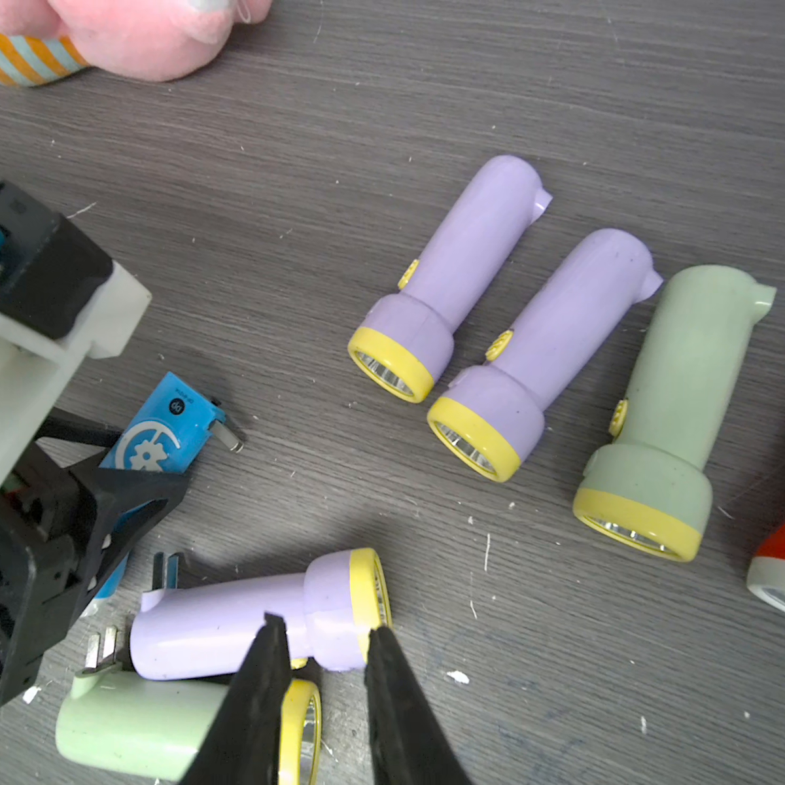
How far sideways must you move the gripper to be aligned with the lilac flashlight near 485,418?
Maybe 6.4 cm to the right.
Is the green flashlight near 642,497 inside 30 cm of the manipulator's finger tips? (yes/no)
Yes.
